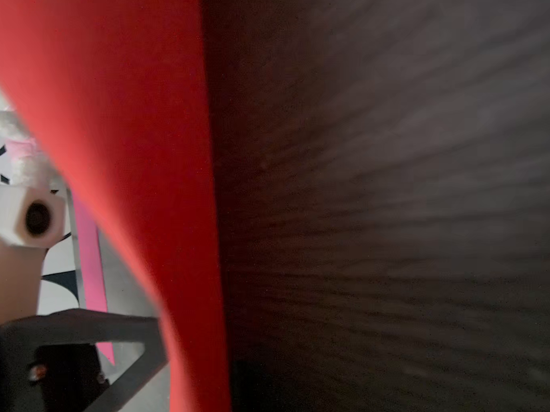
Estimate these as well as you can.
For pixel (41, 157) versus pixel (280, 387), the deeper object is pixel (41, 157).
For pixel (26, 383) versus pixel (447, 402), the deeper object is pixel (26, 383).
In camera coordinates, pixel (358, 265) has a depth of 6.2 centimeters.
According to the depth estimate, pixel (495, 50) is 4.5 centimeters from the camera.
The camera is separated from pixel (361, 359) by 6.2 centimeters.
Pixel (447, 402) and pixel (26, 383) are 15.7 centimeters apart.
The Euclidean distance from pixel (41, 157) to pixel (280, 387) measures 58.8 centimeters.
